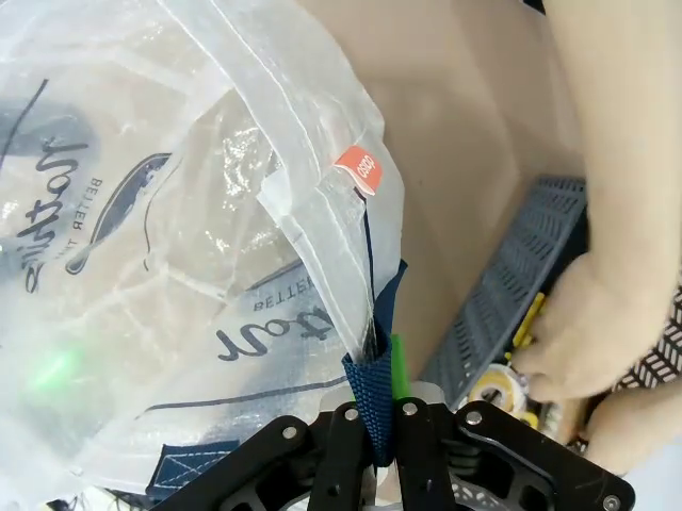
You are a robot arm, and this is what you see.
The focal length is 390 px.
Q1. Checking: how far is the point at <297, 386> from my camera right now? Answer in centimeters.
A1. 12.7 centimetres

Q2. Looking at this photo, what's the depth of the point at <371, 310>? Answer in centimeters.
A2. 10.9 centimetres

Q3. the depth at the point at <241, 491>? Answer in centimeters.
A3. 7.3 centimetres

